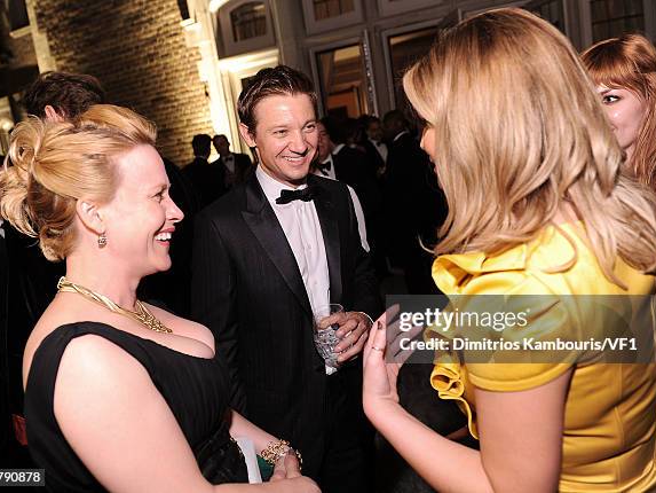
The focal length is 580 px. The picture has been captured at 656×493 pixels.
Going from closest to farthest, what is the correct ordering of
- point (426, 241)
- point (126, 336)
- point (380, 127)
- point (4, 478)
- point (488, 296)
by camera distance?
point (488, 296), point (126, 336), point (4, 478), point (426, 241), point (380, 127)

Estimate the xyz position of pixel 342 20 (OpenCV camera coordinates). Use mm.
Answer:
(212, -3228, 8330)

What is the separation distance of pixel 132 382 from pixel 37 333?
266mm

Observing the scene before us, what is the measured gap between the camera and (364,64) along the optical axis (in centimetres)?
829

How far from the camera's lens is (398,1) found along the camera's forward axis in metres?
7.91

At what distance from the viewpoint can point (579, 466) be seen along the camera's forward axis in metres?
1.11

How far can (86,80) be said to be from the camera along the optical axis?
2.25 metres

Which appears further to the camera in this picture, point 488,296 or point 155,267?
point 155,267

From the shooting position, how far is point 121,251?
1.34m

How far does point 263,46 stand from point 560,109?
8334 mm

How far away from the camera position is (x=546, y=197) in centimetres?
101

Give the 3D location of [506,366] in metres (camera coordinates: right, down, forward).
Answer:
(0.28, 0.19, 0.93)

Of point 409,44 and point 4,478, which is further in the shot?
point 409,44

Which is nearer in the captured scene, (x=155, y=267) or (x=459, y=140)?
(x=459, y=140)

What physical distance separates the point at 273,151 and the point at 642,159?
1.33m

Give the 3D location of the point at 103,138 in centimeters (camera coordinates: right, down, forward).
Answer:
(-52, -25, 133)

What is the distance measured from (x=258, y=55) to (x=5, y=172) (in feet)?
25.8

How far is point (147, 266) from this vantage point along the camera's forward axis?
1396mm

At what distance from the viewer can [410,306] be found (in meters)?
1.50

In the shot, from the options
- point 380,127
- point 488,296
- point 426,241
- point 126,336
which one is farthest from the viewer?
point 380,127

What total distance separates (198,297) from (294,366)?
0.42 meters

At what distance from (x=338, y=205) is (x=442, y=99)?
1.28 meters

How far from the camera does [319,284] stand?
2.19 meters
